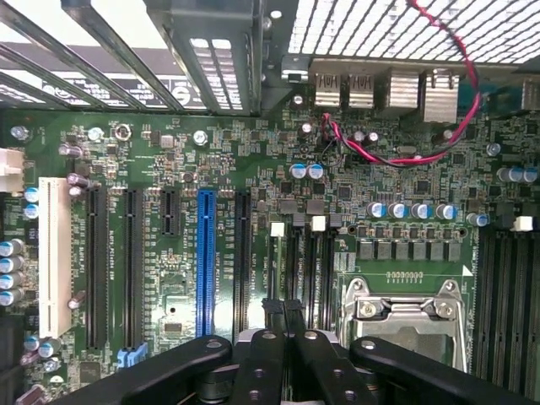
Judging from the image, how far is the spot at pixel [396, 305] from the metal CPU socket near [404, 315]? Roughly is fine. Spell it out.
Seven millimetres
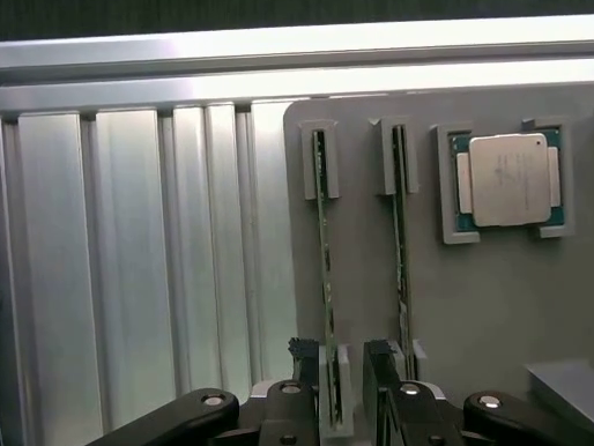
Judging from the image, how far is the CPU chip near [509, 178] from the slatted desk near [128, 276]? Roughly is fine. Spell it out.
One hundred ninety-six millimetres
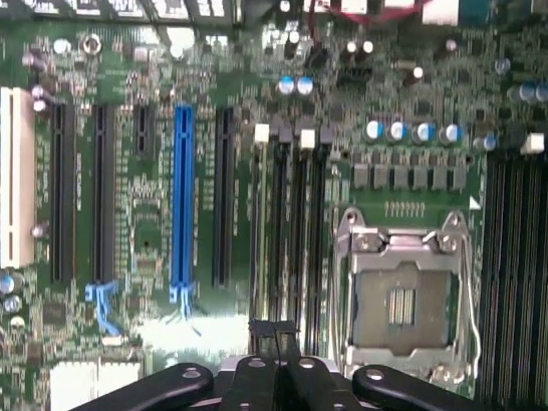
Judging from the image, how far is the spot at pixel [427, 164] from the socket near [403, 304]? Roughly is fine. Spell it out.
Seventy-six millimetres
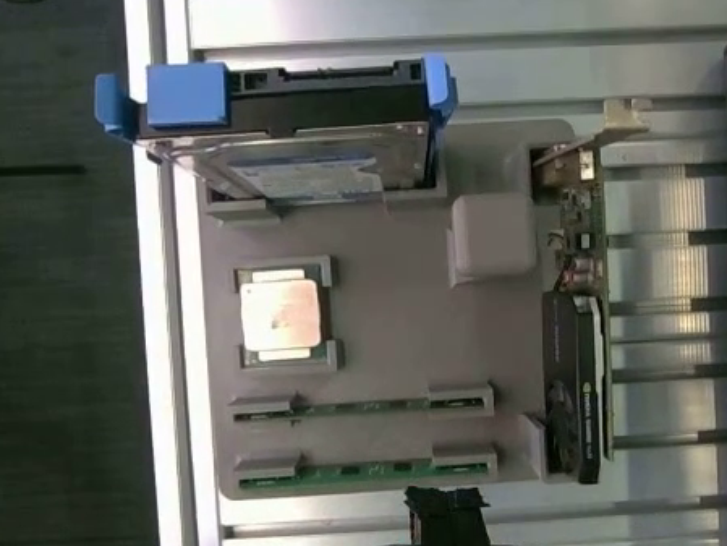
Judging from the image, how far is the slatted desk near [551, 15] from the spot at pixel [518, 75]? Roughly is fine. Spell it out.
Forty millimetres
